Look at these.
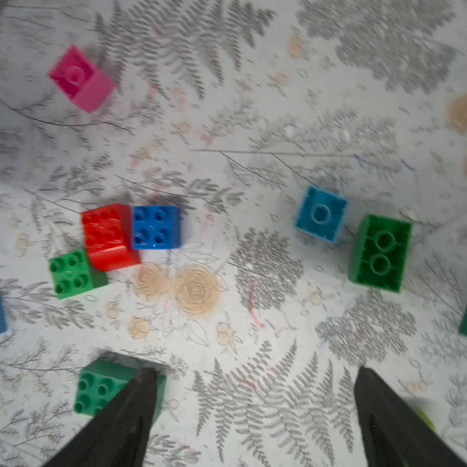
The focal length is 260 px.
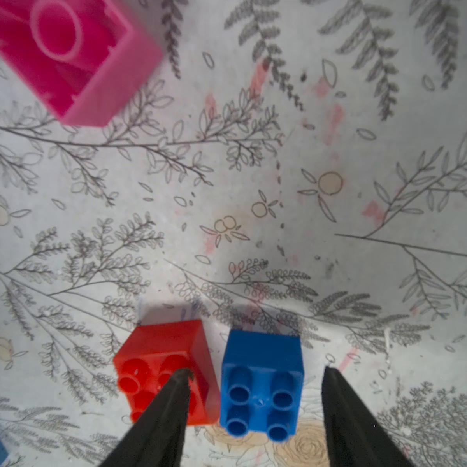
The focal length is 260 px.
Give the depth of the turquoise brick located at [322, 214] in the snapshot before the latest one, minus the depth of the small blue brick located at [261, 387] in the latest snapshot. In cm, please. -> 8.8cm
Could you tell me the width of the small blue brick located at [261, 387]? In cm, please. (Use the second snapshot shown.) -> 3.1cm
